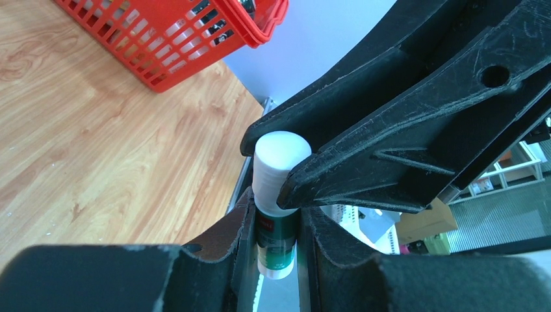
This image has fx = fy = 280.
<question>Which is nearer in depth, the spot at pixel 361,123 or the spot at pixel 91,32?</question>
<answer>spot at pixel 361,123</answer>
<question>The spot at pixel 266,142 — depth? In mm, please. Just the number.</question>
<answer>101</answer>
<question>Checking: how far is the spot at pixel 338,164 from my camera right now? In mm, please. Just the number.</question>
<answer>90</answer>
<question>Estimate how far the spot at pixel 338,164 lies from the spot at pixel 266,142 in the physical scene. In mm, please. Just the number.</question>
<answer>27</answer>
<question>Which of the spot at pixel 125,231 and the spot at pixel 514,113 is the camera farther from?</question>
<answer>spot at pixel 125,231</answer>
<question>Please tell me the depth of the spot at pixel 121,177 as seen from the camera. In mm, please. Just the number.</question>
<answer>399</answer>
